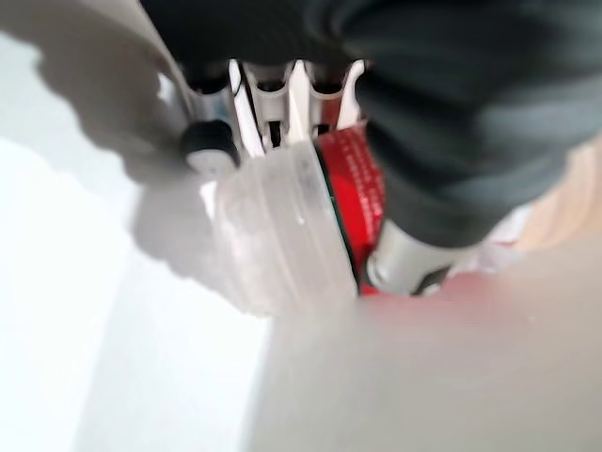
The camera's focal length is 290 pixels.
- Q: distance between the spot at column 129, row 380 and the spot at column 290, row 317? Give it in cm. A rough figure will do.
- 7 centimeters
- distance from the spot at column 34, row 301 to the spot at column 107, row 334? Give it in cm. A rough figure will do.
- 2 centimeters
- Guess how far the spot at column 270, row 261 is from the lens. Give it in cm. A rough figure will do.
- 11 centimeters
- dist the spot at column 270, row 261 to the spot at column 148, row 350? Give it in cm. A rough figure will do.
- 5 centimeters
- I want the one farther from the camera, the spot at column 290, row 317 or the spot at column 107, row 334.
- The spot at column 290, row 317
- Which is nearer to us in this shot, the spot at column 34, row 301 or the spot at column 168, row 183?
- The spot at column 34, row 301
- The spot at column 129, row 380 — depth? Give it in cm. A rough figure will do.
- 9 centimeters
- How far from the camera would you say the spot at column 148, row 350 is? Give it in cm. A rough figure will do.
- 9 centimeters
